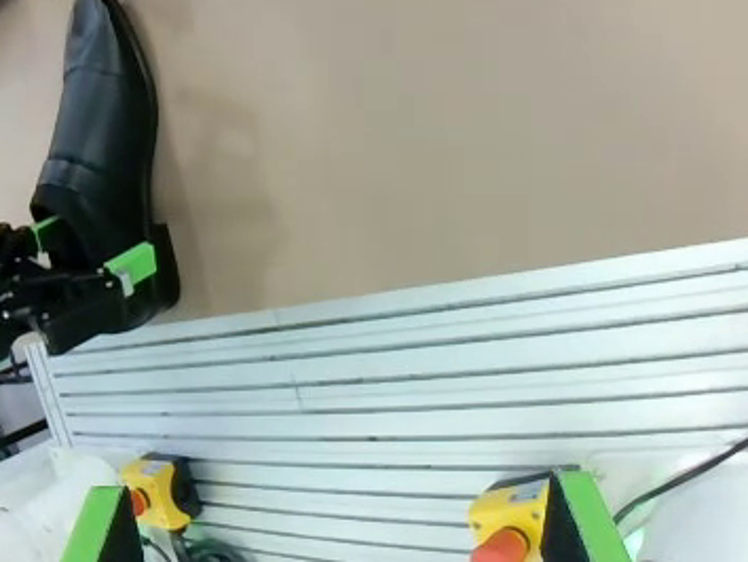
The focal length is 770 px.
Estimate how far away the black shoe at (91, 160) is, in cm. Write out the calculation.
Physical size: about 8.6 cm
Opposite edges: (43, 167), (152, 153)
Size in the image = sqrt((152 - 43)^2 + (167 - 153)^2) = 110 px
Distance from the camera = focal length * physical size / size in the image = 770 * 8.6 / 110 = 60.2 cm
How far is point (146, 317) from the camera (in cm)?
58.4
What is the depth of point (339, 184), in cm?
50.0
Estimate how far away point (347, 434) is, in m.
0.747
